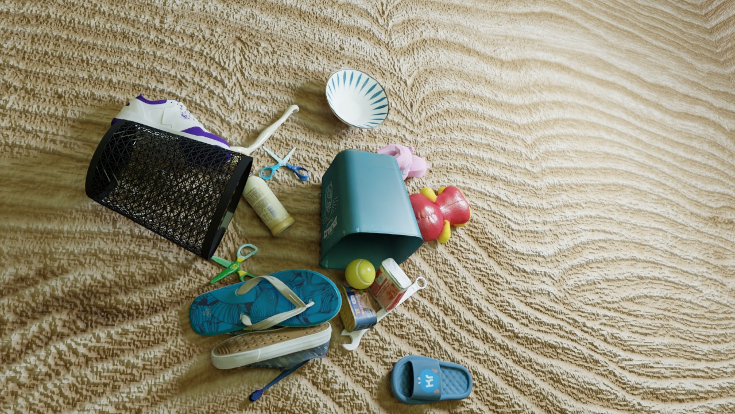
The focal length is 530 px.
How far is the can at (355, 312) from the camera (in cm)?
114.0
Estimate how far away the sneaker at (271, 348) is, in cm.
102.2
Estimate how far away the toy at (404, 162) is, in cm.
132.4
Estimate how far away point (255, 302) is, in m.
0.994
